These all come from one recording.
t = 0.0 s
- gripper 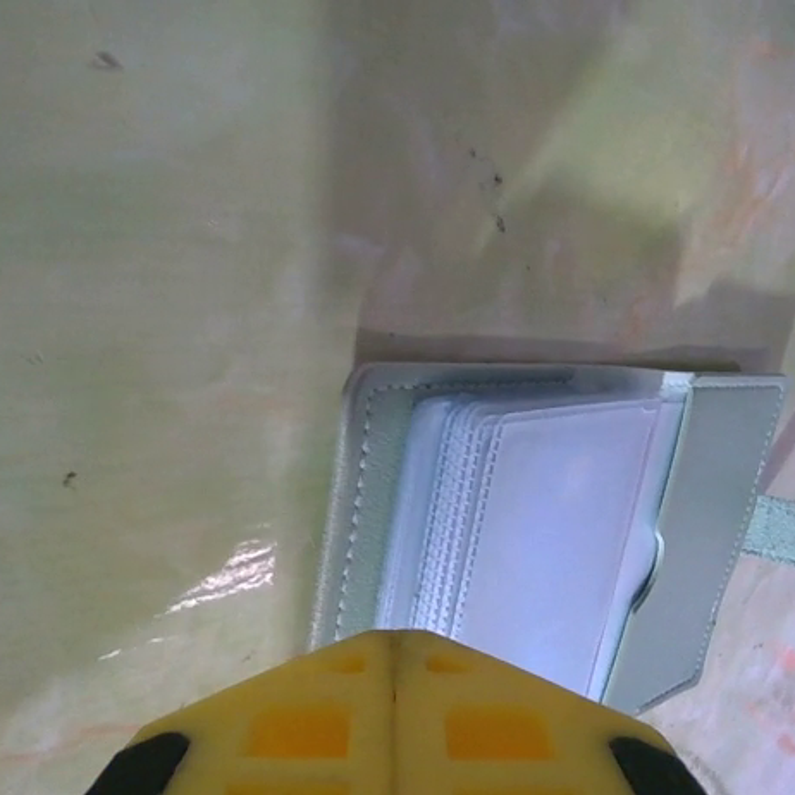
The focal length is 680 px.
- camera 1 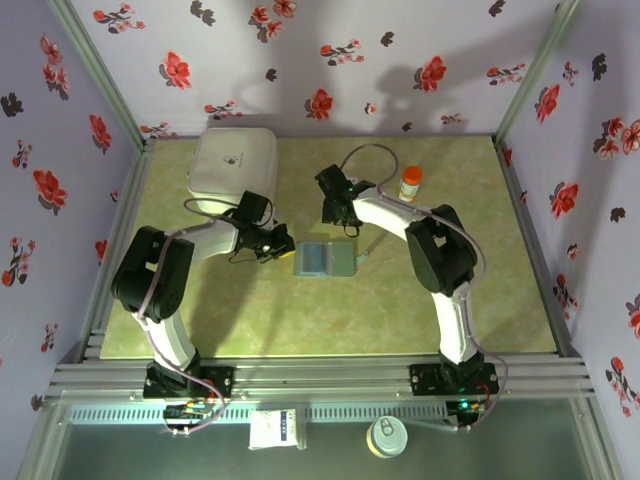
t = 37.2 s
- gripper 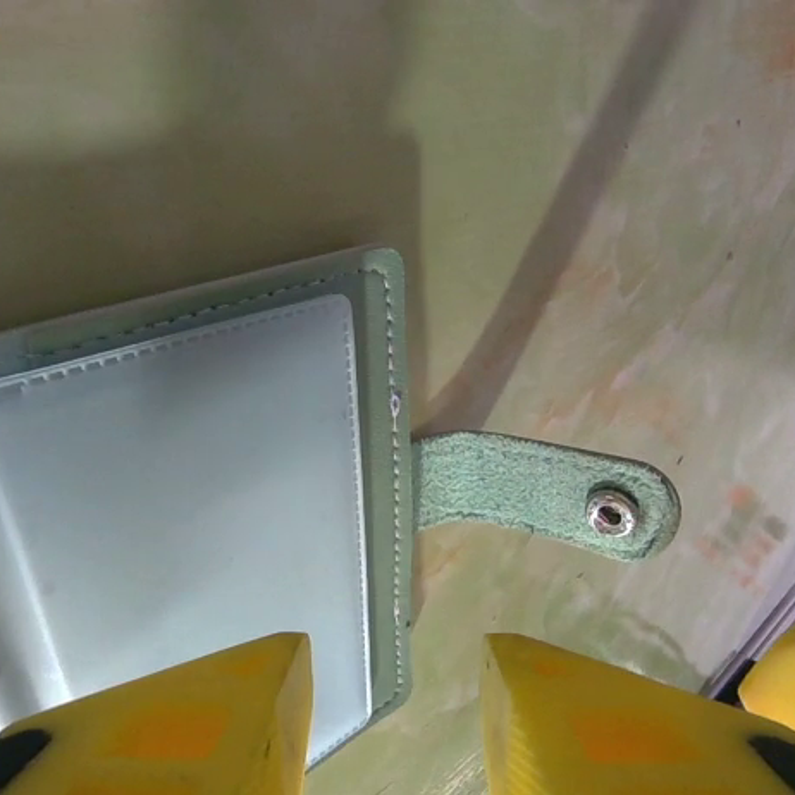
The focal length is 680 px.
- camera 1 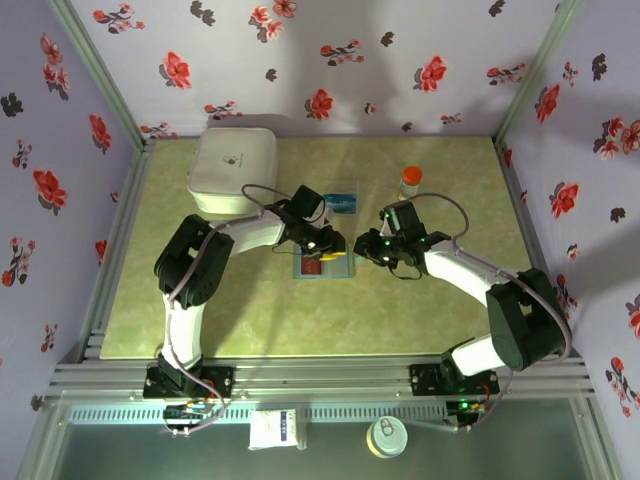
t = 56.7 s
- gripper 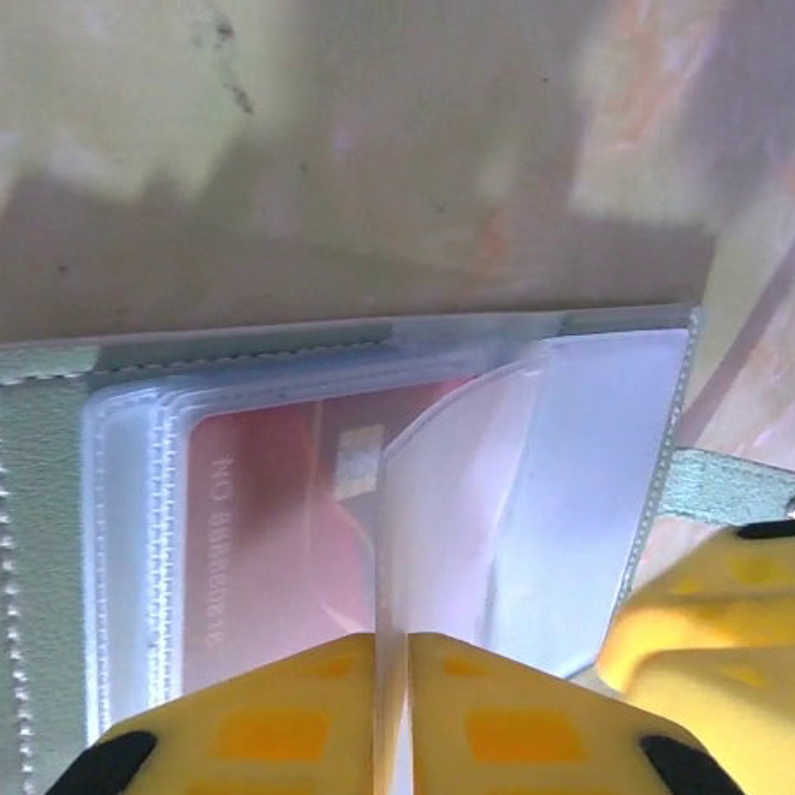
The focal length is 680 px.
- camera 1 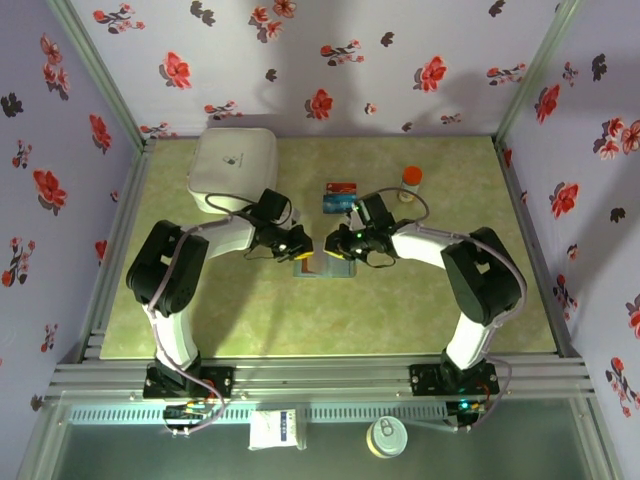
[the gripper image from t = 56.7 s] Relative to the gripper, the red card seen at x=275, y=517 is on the left.
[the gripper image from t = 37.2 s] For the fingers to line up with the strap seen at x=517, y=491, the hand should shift 0.024 m right.
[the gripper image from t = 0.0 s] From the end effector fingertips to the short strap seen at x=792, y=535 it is 0.181 m.
